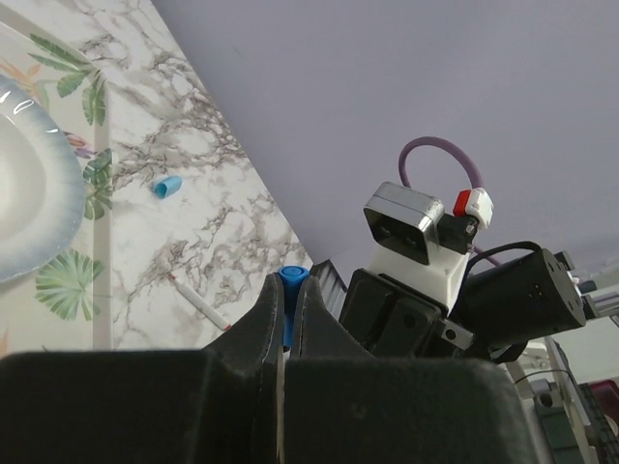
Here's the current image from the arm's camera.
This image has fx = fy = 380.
Taking the spot at pixel column 143, row 51 as the reference, how far behind it is the spot at pixel column 358, row 73 in depth?
a. 10.9 cm b. 15.4 cm

a

which is nearer, the spot at pixel column 182, row 204 or the spot at pixel column 268, row 100
a. the spot at pixel column 182, row 204 b. the spot at pixel column 268, row 100

a

How far from the spot at pixel column 182, row 333 is the spot at pixel column 590, row 62?
a. 21.8 cm b. 77.7 cm c. 41.2 cm d. 11.5 cm

b

closer one? the spot at pixel column 590, row 62 / the spot at pixel column 182, row 333
a. the spot at pixel column 182, row 333 b. the spot at pixel column 590, row 62

a

How far are the spot at pixel column 143, row 51 and the spot at pixel column 182, row 204 from each other?
a. 51.4 cm b. 27.6 cm

b

